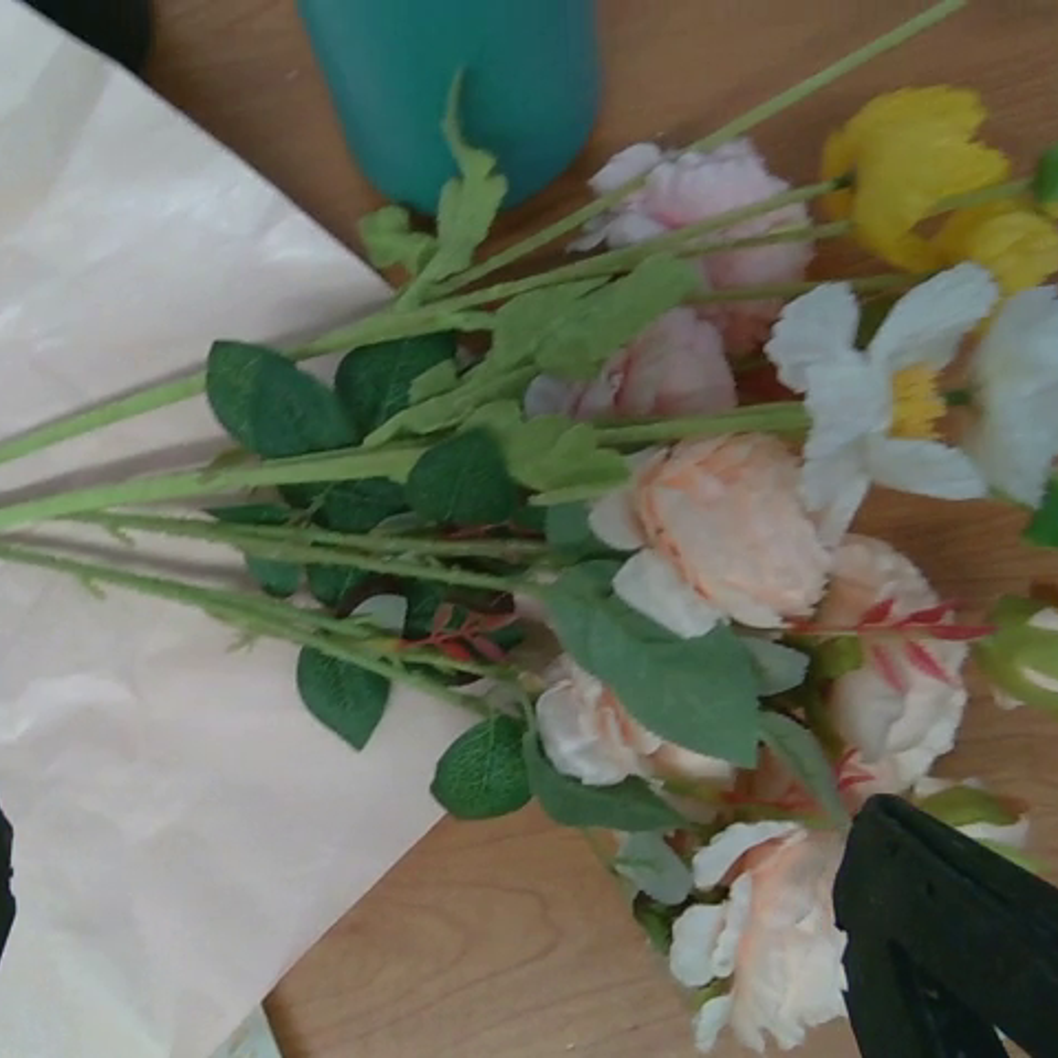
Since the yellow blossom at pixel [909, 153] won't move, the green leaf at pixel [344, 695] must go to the right in the image to meet it.
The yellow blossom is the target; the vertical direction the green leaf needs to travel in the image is up.
